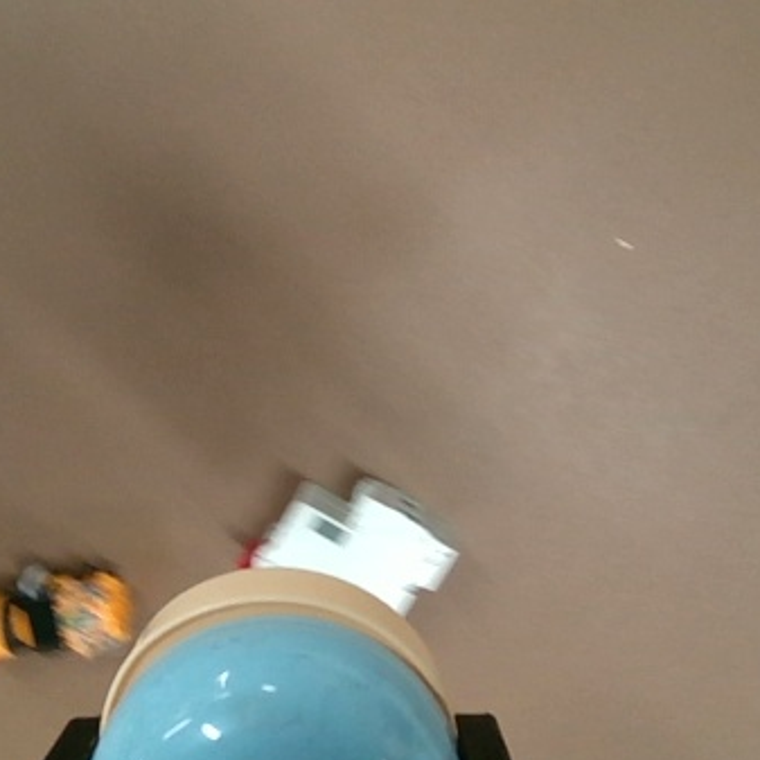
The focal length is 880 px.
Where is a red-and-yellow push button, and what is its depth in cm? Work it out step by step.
Position in the image: (43, 614)
Edge pixels: (32, 564), (41, 651)
Size in pixels = √((41 − 32)² + (651 − 564)²) = 87 px
True size ≈ 4.0 cm
Distance from the camera = focal length × true size ÷ size in pixels = 880 × 4.0 ÷ 87 = 40.5 cm
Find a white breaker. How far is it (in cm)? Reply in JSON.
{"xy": [370, 542], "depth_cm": 36.2}
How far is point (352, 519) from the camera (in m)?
0.362
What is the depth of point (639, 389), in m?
0.376
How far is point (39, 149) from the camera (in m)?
0.375
